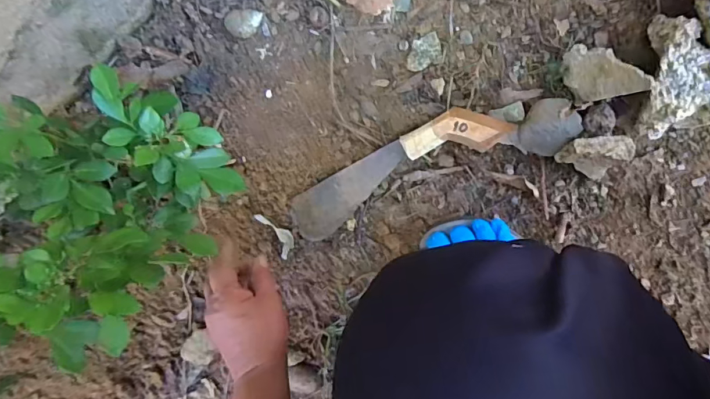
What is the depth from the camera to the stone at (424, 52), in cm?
50.3
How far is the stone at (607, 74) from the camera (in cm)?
45.4
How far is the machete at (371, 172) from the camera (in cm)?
52.5
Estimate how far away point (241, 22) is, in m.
0.49
